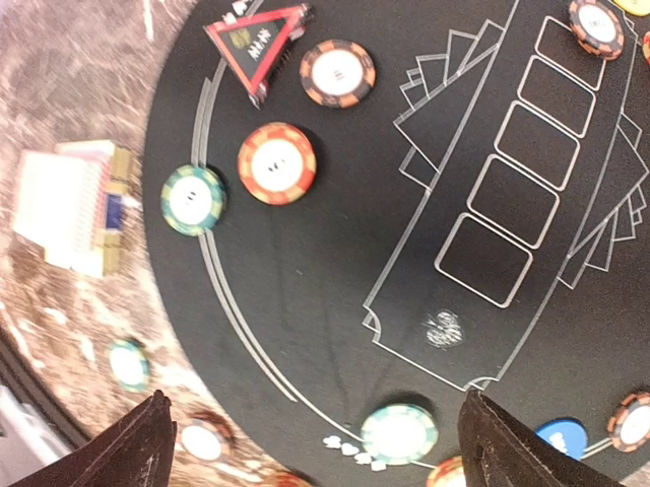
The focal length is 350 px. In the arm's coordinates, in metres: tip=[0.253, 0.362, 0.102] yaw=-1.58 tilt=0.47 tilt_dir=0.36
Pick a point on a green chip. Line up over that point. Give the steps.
Green chip: pixel (193, 198)
Spot straight below the gripper: (347, 338)
Error right in the image: about -0.088 m
Error up in the image: about 0.077 m
Image right, in the arm's axes = (cos(yaw), sin(yaw)) = (cos(-1.58), sin(-1.58)) = (-0.009, -1.000)
Image up, in the arm's axes = (-sin(yaw), cos(yaw)) = (1.000, -0.009)
Move = error right * image right + error up * image up = -0.088 * (-0.009, -1.000) + 0.077 * (1.000, -0.009) = (0.078, 0.087) m
Goal = tip + move = (0.253, 0.362) + (0.078, 0.087) = (0.331, 0.449) m
Distance to move = sqrt(0.078^2 + 0.087^2) = 0.117 m
Lined up to begin with (within 0.02 m)? 0.117 >= 0.02, so no
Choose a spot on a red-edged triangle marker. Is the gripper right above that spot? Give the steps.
Red-edged triangle marker: pixel (251, 43)
Spot straight below the gripper: (347, 338)
Error right in the image: about -0.053 m
Error up in the image: about 0.169 m
Image right, in the arm's axes = (cos(yaw), sin(yaw)) = (cos(-1.58), sin(-1.58)) = (-0.009, -1.000)
Image up, in the arm's axes = (-sin(yaw), cos(yaw)) = (1.000, -0.009)
Move = error right * image right + error up * image up = -0.053 * (-0.009, -1.000) + 0.169 * (1.000, -0.009) = (0.169, 0.051) m
Goal = tip + move = (0.253, 0.362) + (0.169, 0.051) = (0.422, 0.413) m
Distance to move = sqrt(0.169^2 + 0.051^2) = 0.177 m
Lined up (within 0.02 m)? 0.177 >= 0.02, so no
